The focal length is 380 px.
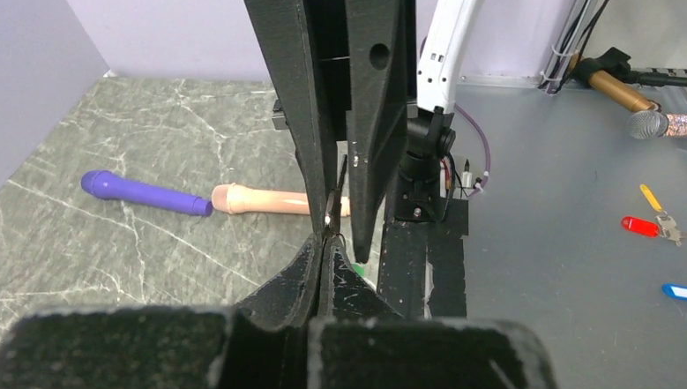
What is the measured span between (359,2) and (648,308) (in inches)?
22.01

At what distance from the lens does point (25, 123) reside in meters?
0.728

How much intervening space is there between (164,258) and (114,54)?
23.38 inches

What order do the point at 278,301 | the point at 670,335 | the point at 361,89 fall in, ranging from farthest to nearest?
the point at 670,335 > the point at 361,89 > the point at 278,301

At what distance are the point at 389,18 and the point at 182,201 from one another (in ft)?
1.805

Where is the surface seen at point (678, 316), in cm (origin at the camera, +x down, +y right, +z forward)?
(15.3, 42.1, 47.3)

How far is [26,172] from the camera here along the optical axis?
0.712 m

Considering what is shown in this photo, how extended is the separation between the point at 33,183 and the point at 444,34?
0.752m

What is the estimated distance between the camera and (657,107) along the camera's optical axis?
656mm

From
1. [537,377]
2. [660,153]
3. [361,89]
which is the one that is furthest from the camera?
[660,153]

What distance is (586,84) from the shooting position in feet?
2.451

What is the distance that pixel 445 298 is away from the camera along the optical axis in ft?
1.654

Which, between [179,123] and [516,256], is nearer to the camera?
[516,256]

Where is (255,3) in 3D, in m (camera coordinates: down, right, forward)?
(-0.071, -0.033, 0.141)

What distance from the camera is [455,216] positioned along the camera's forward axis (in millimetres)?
583

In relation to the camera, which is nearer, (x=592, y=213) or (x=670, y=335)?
(x=670, y=335)

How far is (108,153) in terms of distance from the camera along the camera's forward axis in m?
0.727

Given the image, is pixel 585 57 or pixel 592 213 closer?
pixel 592 213

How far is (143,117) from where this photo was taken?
78.9cm

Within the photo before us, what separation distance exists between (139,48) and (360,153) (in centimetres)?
91.9

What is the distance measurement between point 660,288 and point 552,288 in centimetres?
13.8

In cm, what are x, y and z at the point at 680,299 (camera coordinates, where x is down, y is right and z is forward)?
(13.5, 43.4, 48.6)

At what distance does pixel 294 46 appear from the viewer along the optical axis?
0.477 ft
